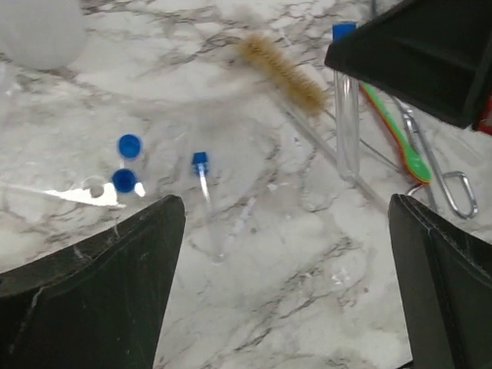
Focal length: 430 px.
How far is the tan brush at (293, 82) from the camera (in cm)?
37.3
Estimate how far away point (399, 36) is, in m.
0.190
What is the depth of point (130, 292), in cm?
10.2
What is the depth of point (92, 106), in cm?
31.2
